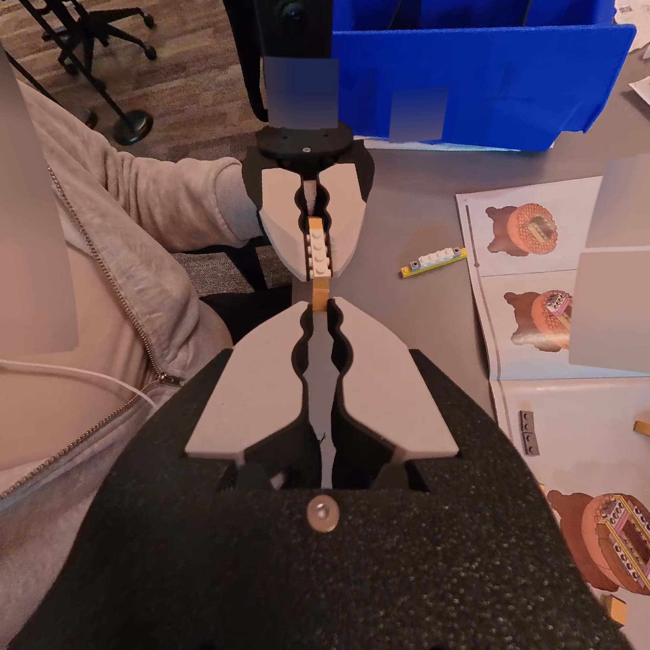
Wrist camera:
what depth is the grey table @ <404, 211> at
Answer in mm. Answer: 299 mm
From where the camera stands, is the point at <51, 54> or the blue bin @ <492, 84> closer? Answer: The blue bin @ <492, 84>
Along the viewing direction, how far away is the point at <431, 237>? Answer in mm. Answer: 283 mm
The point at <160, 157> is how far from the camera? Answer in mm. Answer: 1473 mm
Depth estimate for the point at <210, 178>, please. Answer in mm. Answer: 305 mm
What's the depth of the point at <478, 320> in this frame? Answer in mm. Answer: 251 mm
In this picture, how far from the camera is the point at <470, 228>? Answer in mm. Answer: 277 mm
